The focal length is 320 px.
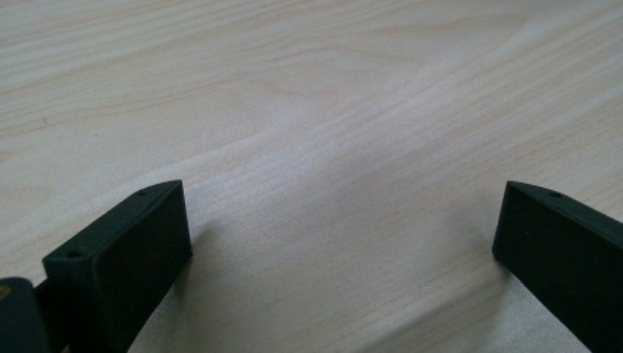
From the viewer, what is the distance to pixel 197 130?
0.161 m

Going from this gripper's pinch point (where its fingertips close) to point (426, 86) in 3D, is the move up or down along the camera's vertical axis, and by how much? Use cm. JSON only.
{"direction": "up", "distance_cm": 5.7}

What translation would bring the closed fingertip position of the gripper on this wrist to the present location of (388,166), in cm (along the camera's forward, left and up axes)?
(4.1, -2.7, 1.1)

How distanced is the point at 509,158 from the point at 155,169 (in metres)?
0.173

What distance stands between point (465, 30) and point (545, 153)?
9.3 centimetres

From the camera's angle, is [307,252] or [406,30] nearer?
[307,252]

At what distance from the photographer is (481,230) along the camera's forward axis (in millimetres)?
139

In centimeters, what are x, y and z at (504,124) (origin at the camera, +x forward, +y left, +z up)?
(16.7, -10.3, 2.7)

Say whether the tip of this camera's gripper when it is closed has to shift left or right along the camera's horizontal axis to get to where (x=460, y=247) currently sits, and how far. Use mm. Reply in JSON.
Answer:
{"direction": "right", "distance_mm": 53}

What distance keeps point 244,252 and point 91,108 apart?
0.116 meters

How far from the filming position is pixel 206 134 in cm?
16.0

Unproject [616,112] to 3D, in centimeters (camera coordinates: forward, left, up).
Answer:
(17.2, -16.7, 3.5)

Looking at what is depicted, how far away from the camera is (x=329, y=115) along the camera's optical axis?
0.550 feet

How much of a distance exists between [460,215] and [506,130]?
0.197 feet

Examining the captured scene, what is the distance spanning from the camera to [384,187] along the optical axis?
0.148 m

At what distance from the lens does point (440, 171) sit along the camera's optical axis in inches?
6.04

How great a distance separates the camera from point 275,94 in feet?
0.568

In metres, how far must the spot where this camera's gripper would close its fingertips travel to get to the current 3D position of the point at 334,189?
0.035

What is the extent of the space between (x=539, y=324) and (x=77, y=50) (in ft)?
0.861

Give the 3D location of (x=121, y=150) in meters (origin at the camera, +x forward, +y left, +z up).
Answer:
(0.154, 0.092, 0.012)

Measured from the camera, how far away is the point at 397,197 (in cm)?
14.6

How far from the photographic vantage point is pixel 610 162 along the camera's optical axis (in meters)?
0.157

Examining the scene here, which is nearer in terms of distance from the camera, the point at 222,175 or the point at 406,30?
the point at 222,175

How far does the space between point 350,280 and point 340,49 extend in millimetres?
135
